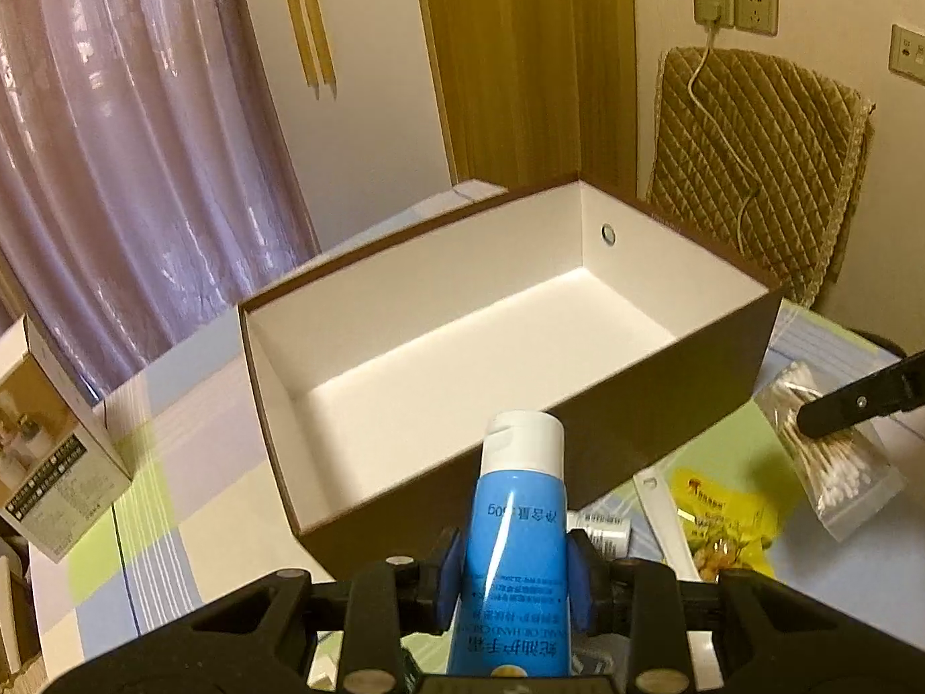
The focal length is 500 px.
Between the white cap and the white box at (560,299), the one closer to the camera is the white cap.
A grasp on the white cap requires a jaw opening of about 25 mm.
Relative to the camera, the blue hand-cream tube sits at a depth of 119 mm.
